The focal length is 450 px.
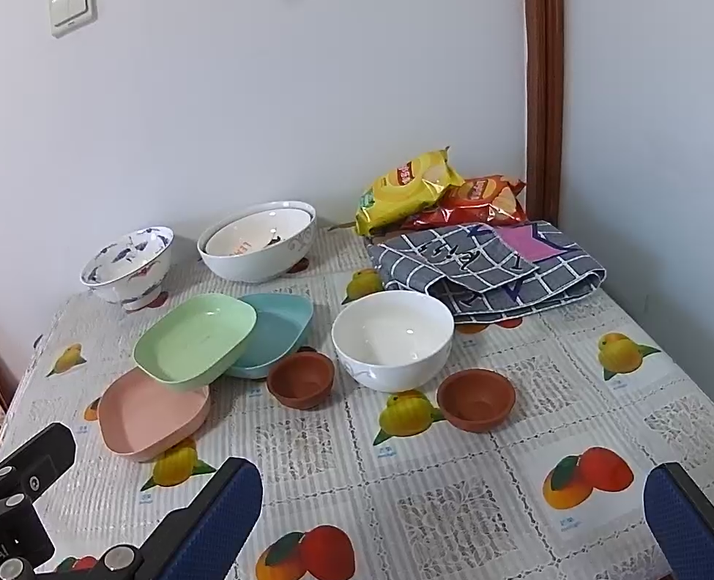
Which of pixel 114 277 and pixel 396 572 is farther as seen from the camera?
pixel 114 277

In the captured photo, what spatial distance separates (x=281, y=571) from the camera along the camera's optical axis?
0.305m

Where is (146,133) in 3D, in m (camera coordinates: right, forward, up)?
(-0.383, 0.705, 0.277)

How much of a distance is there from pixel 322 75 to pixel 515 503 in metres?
0.697

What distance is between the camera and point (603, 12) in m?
0.534

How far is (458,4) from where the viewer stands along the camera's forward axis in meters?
0.673

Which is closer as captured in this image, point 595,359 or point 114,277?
point 595,359

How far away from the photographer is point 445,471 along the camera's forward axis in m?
0.359

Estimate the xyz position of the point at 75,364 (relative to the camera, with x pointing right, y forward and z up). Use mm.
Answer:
(-443, 595, -98)

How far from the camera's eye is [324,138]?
769 millimetres

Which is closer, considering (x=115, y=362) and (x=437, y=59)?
(x=115, y=362)

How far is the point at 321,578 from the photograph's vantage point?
295mm

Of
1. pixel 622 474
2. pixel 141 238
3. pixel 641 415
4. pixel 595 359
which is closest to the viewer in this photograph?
pixel 622 474

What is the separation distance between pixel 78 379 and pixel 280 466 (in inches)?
15.03

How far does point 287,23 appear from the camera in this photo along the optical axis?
0.661 m

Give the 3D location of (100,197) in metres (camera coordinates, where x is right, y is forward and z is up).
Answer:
(-0.488, 0.738, 0.180)

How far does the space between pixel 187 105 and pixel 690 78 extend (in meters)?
0.759

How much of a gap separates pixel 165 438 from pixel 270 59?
0.597m

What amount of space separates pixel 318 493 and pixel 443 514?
11.0cm

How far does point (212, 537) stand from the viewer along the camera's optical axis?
0.084m

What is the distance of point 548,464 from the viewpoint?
34.1 centimetres

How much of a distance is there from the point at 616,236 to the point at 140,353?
0.725 meters

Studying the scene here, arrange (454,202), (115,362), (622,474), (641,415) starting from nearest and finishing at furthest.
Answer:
1. (622,474)
2. (641,415)
3. (115,362)
4. (454,202)
